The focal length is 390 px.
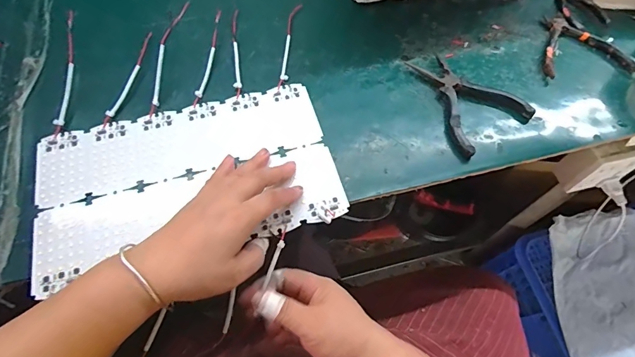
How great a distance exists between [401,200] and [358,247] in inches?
7.00

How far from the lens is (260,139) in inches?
17.20

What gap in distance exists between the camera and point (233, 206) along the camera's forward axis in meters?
0.34

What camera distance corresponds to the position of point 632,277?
2.514ft

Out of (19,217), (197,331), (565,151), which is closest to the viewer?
(19,217)

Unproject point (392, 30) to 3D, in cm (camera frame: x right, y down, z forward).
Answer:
(10.2, -20.2, 52.0)

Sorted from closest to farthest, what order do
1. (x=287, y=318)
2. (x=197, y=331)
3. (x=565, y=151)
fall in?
(x=287, y=318)
(x=565, y=151)
(x=197, y=331)

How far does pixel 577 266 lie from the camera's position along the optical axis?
30.03 inches

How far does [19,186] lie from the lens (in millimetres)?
405

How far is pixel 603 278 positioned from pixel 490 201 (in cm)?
27.3

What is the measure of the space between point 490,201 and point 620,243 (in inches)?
10.49

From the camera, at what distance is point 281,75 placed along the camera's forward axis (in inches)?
18.76

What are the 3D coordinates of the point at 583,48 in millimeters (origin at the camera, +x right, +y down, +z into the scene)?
(357, -175, 506)

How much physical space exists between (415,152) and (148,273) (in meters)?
0.29

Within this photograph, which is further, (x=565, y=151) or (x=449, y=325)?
(x=449, y=325)

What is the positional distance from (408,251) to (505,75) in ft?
2.01

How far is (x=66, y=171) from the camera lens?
413 mm

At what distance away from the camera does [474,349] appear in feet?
1.51

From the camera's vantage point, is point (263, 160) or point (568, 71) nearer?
point (263, 160)

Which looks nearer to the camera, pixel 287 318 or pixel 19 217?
pixel 287 318

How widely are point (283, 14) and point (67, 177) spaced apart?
33.0 centimetres

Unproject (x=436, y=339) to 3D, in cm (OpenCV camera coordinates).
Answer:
(14.2, 19.3, 46.2)

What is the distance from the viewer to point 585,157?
0.51m
